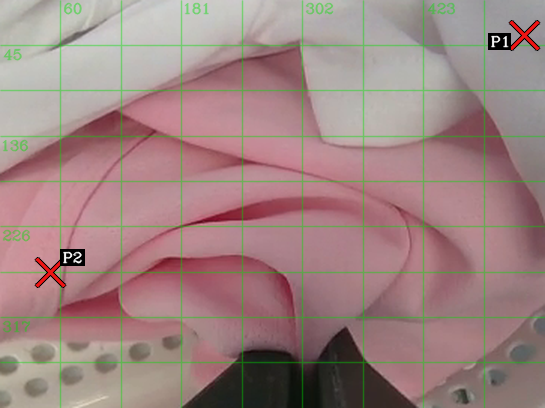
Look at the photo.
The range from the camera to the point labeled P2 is 0.13 m.
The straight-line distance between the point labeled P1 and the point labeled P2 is 0.11 m.
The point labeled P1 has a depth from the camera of 0.11 m.
